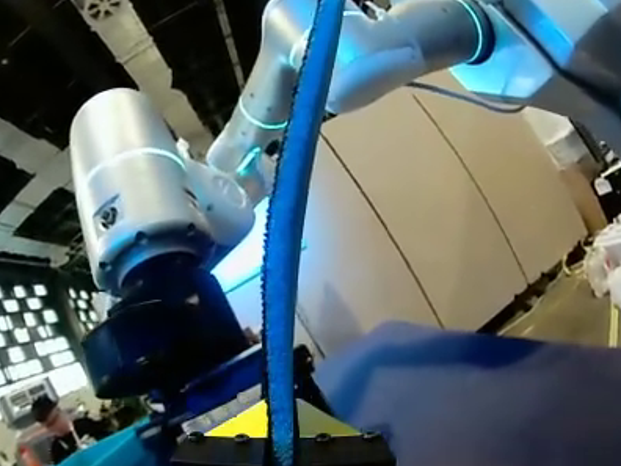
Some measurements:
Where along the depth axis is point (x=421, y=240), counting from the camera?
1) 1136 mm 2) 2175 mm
2
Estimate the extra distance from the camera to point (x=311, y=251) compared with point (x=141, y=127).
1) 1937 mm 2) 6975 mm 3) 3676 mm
1
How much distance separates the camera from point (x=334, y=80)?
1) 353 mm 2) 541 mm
1
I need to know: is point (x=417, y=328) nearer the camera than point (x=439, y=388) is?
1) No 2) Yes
1
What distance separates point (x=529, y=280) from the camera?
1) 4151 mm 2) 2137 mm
2
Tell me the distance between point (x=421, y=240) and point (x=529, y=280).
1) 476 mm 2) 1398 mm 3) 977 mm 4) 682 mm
3
